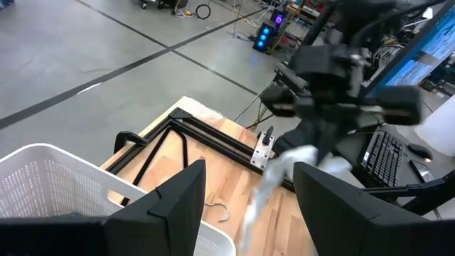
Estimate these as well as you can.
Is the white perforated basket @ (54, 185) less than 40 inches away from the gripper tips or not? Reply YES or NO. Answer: YES
